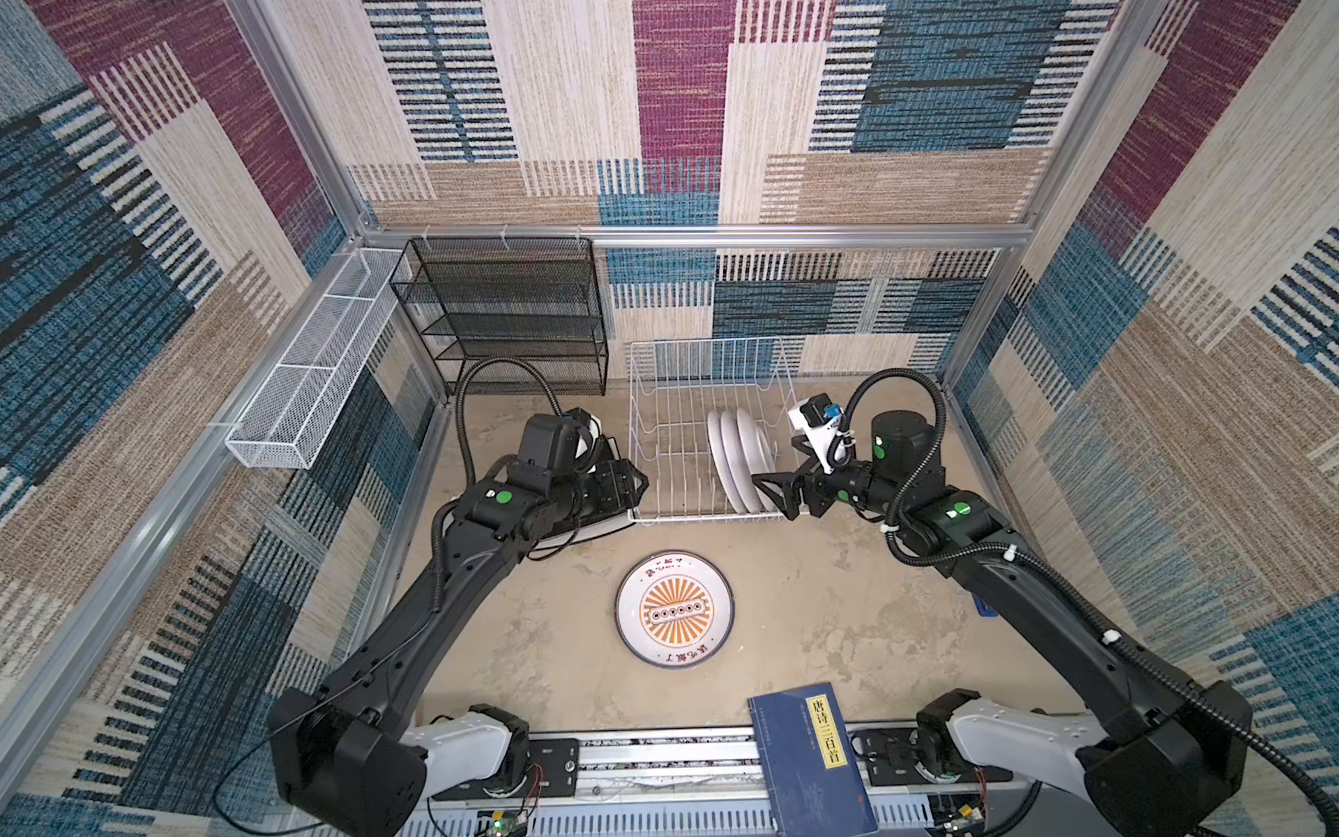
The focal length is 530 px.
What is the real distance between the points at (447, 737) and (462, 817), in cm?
27.9
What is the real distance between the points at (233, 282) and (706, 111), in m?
0.70
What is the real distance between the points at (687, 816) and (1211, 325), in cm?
91.4
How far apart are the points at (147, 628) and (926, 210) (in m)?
1.25
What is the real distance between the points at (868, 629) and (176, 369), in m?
1.01
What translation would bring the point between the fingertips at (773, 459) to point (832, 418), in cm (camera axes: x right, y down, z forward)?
5.0, -5.5, -11.5
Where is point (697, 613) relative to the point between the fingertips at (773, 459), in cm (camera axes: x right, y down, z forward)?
-10.2, 26.3, 13.5
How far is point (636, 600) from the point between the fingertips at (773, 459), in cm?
35.2
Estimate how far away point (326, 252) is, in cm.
87.5
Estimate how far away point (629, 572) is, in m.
0.92
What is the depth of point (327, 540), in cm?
85.9
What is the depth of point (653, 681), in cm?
82.0
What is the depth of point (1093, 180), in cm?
82.9
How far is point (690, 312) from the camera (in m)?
1.12
